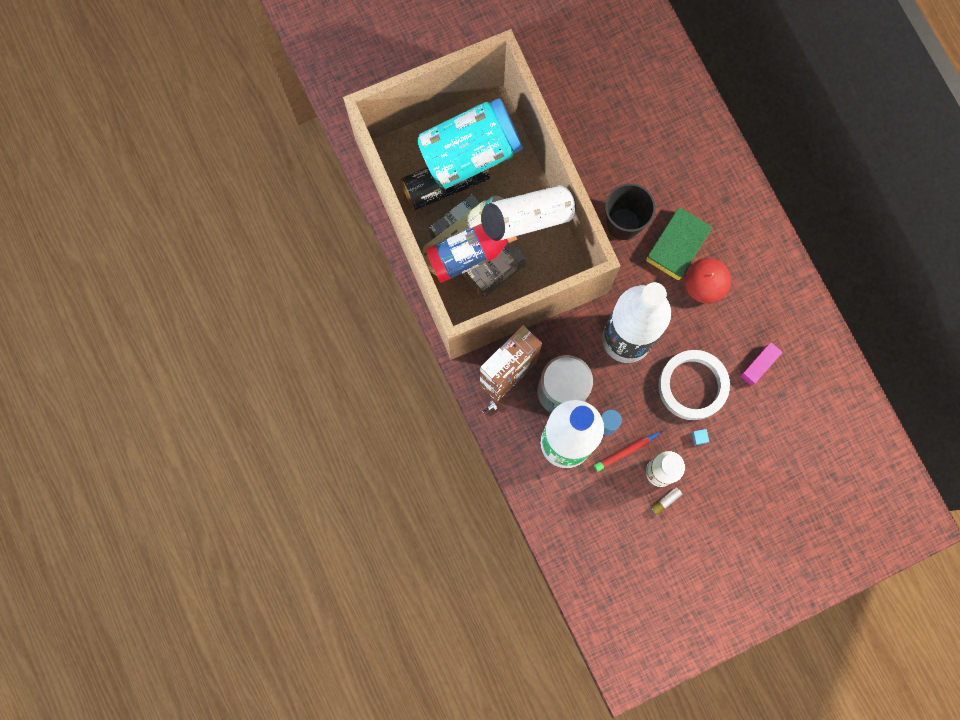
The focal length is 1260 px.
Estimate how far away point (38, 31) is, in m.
2.85
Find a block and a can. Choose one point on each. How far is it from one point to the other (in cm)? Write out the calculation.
Block: pixel (761, 364), depth ≈ 186.0 cm
Can: pixel (564, 381), depth ≈ 177.2 cm
Gap in the image plane ≈ 29.9 cm
Depth gap = 186.0 - 177.2 = 8.8 cm
Straight-line distance = sqrt(gap in the image plane^2 + depth gap^2) = sqrt(29.9^2 + 8.8^2) = 31.2 cm
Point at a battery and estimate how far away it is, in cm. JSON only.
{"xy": [666, 501], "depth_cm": 183.9}
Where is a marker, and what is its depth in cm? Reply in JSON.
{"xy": [625, 451], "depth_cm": 185.4}
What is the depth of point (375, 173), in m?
1.78
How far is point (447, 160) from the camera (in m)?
1.79
